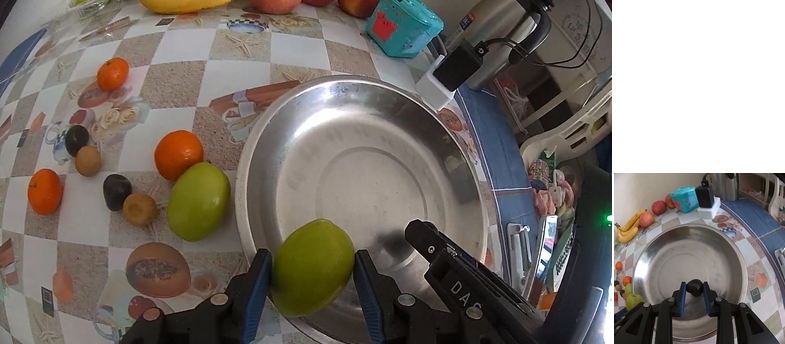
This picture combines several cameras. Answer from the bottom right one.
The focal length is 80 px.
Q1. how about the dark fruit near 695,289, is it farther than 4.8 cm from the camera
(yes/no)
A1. yes

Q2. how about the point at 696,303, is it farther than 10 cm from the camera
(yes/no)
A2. yes

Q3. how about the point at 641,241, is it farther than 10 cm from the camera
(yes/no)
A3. yes

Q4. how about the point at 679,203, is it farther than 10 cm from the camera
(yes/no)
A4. yes

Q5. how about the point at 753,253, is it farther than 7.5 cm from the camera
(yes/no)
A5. yes

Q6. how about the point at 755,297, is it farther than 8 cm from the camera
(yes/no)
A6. yes

